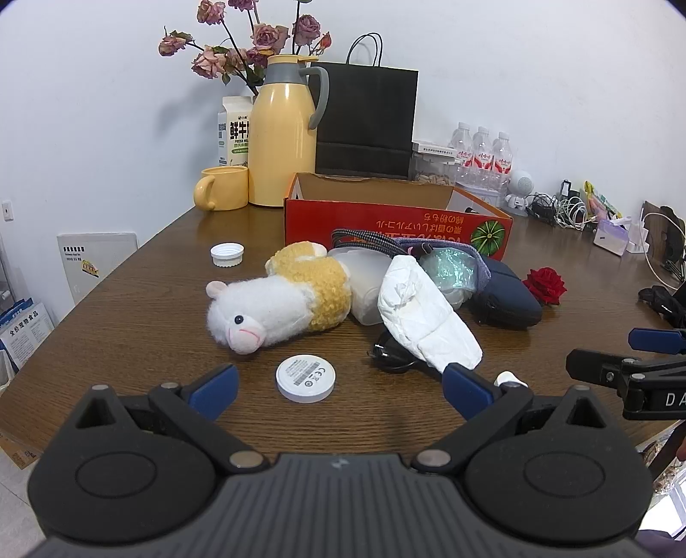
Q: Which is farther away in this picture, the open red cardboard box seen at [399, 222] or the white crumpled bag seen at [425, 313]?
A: the open red cardboard box
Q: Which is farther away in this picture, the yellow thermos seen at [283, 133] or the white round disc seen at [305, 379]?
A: the yellow thermos
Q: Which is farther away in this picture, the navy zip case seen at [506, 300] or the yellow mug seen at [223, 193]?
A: the yellow mug
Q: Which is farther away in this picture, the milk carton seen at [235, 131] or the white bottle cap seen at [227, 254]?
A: the milk carton
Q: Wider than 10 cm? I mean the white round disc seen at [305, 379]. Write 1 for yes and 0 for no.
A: 0
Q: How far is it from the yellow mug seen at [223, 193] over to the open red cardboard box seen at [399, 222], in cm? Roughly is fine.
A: 35 cm
